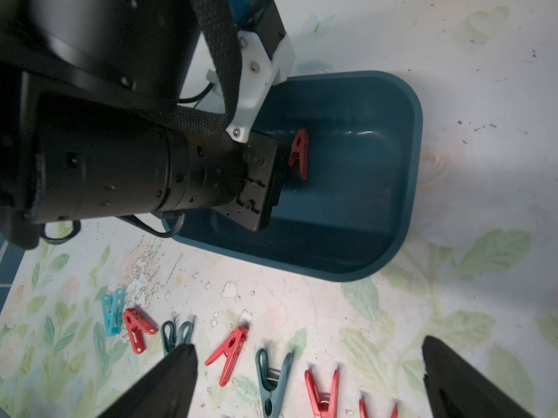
What's the camera depth reading for point (252, 224)? Tell me briefly. -> Approximately 19.7cm.
What's the camera depth reading for point (294, 280)? Tell me briefly. -> Approximately 24.5cm.
What's the camera depth reading for point (209, 167)? Tell me briefly. -> Approximately 16.6cm.
What's the camera depth reading for point (255, 405)? Tell me briefly. -> Approximately 22.9cm.
What's the camera depth reading for point (361, 389)? Tell me briefly. -> Approximately 19.2cm.
What's the camera depth reading for point (462, 149)? Tell me briefly. -> Approximately 20.6cm.
